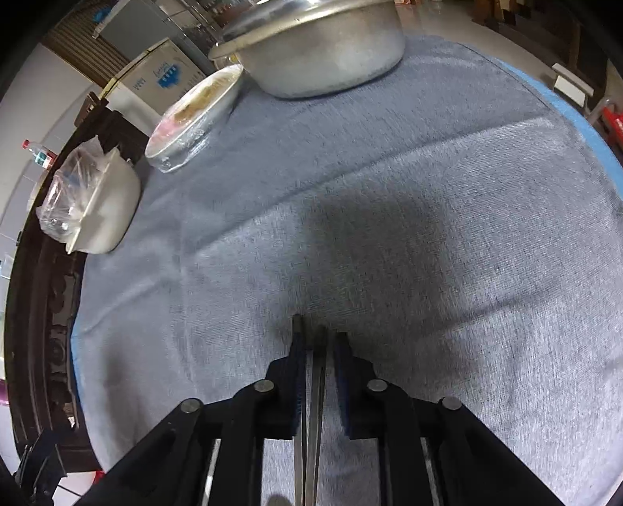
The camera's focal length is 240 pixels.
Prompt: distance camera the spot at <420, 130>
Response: Around 147 mm.

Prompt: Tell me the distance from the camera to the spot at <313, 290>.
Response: About 136 mm from the camera.

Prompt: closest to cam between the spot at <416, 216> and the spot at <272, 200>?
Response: The closer one is the spot at <416, 216>.

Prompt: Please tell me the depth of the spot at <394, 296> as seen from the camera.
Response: I'd estimate 117 mm.

